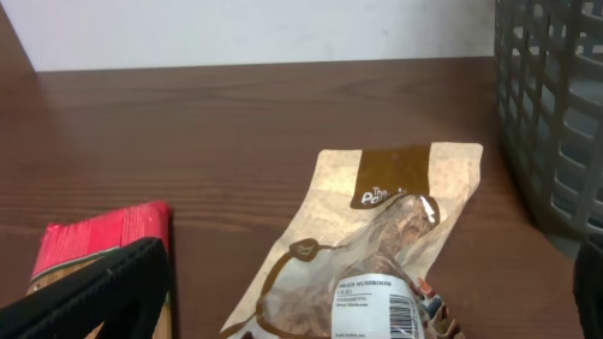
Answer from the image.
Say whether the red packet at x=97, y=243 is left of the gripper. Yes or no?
Yes.

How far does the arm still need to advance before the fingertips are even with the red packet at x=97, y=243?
Around 0.142 m to go.

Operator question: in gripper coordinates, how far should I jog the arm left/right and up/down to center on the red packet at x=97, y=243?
Move 0.185 m to the left and 0.130 m down.

